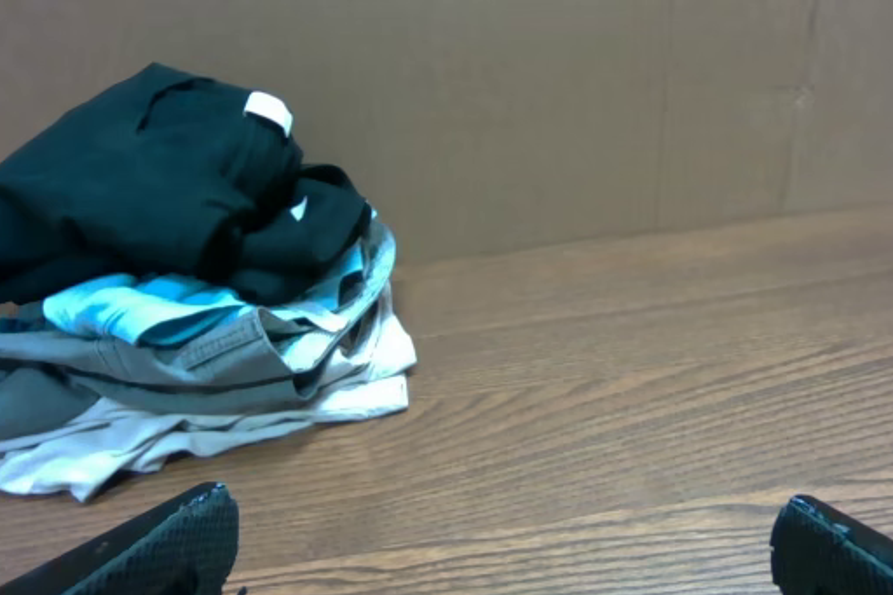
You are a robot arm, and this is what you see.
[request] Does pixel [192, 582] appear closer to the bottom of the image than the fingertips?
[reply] Yes.
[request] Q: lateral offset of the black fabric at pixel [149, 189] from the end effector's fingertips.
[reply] Left 208 millimeters.
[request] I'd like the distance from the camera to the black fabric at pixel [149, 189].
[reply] 325 millimeters.
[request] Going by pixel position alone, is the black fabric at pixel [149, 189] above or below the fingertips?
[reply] Above.
